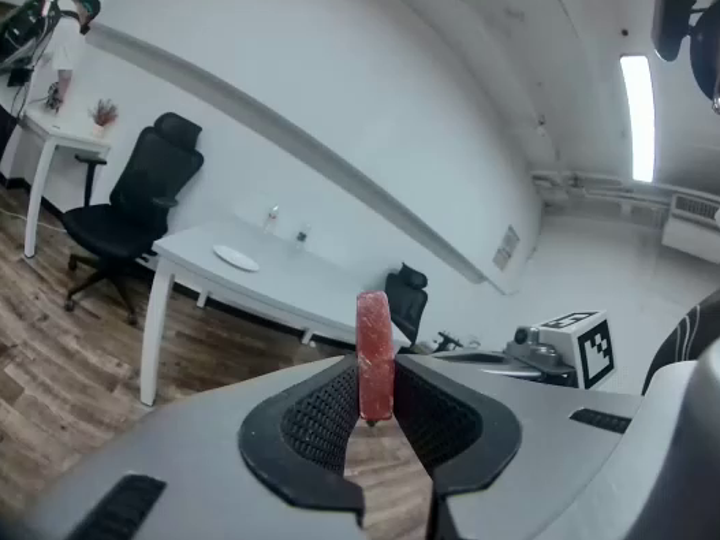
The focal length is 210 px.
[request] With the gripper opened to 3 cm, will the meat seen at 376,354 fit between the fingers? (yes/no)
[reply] Yes
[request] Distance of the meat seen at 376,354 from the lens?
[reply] 10.2 cm
